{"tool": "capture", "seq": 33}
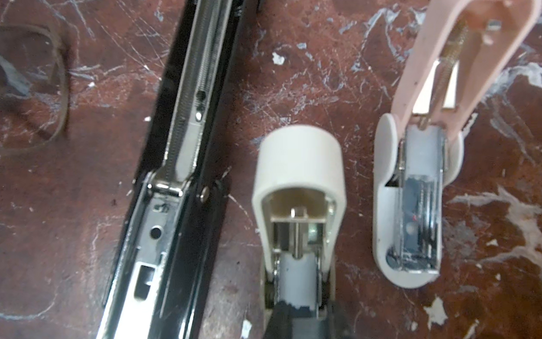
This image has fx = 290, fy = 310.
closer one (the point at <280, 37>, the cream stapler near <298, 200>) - The cream stapler near <298, 200>.
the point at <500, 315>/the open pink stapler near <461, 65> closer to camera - The open pink stapler near <461, 65>.
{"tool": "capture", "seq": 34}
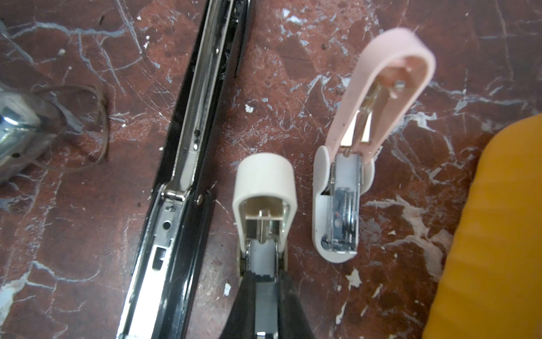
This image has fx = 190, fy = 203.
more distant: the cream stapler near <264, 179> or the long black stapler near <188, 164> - The long black stapler.
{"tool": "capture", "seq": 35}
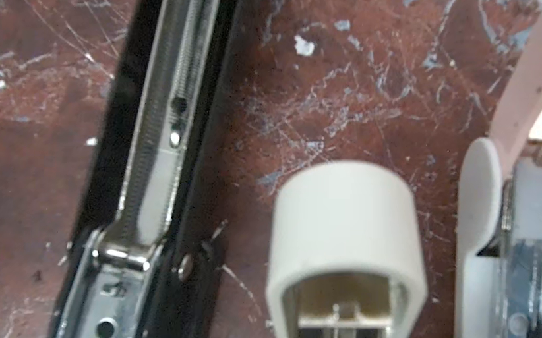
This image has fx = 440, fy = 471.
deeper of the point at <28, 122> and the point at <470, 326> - The point at <28, 122>.
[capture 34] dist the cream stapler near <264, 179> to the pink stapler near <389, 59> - 0.06 m.
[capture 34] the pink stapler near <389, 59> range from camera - 0.06 m.
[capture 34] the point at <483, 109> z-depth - 0.14 m.
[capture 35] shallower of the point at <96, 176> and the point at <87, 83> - The point at <96, 176>.
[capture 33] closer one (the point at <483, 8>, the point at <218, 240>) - The point at <483, 8>.
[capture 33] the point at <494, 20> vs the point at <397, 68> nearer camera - The point at <494, 20>.
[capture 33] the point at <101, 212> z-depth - 0.14 m.
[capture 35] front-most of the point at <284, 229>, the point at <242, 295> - The point at <284, 229>.
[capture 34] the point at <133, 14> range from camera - 0.14 m.
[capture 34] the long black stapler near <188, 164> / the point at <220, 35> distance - 0.07 m.
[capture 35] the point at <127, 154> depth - 0.11 m.
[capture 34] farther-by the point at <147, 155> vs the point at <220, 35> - 0.02 m.
